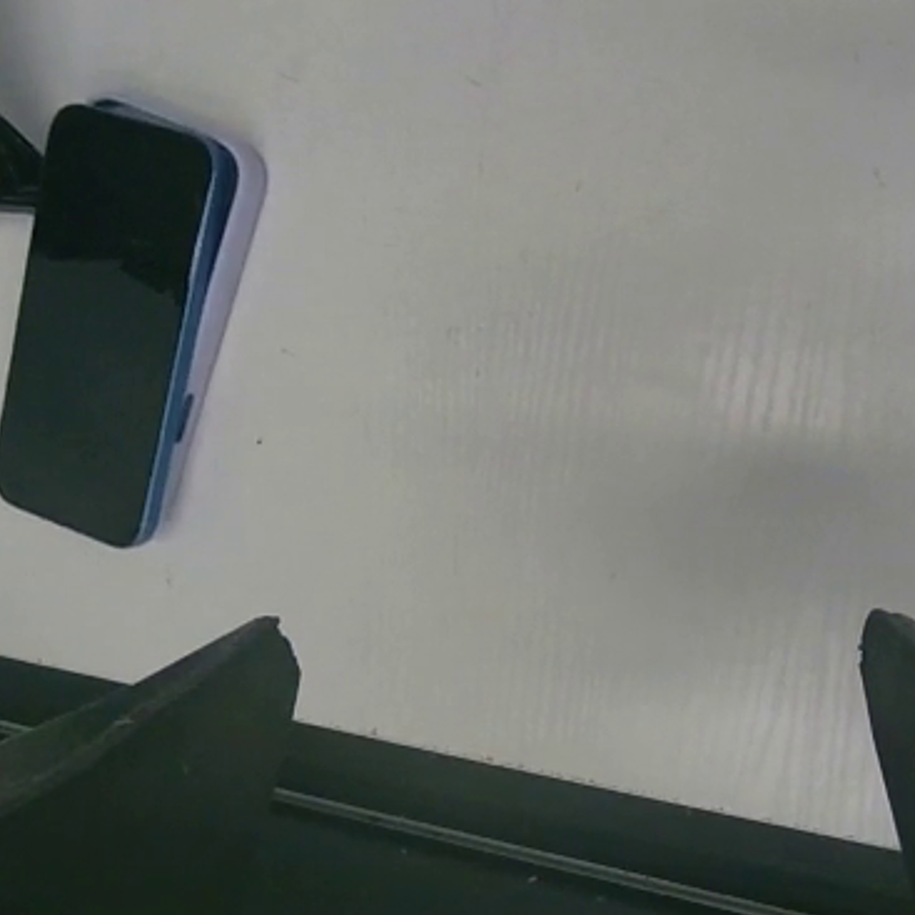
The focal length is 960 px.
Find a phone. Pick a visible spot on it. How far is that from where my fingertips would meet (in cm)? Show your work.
Where the fingertips would meet: at (573, 631), depth ≈ 14.9 cm
Phone: at (148, 205), depth ≈ 33.2 cm
Ahead = object depth − fingertip depth = 33.2 − 14.9 = 18.3 cm
Right of the fingertips ≈ -15.1 cm
Down from the fingertips ≈ -12.7 cm
Straight-line distance = √(ahead² + right² + down²) = √(18.3² + (-15.1)² + (-12.7)²) = 26.9 cm
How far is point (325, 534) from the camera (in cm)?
34.4
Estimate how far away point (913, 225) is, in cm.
27.5
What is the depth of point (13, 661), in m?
0.388
